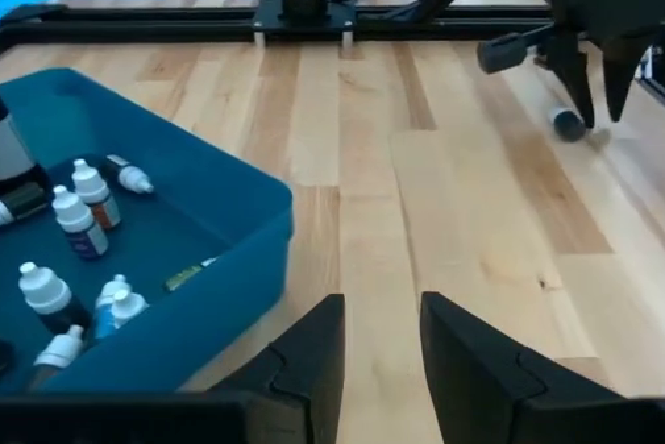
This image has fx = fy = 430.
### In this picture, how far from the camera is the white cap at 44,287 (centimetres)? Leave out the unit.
20.5

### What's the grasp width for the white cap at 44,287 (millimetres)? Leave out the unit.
19

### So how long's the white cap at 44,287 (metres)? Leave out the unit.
0.027

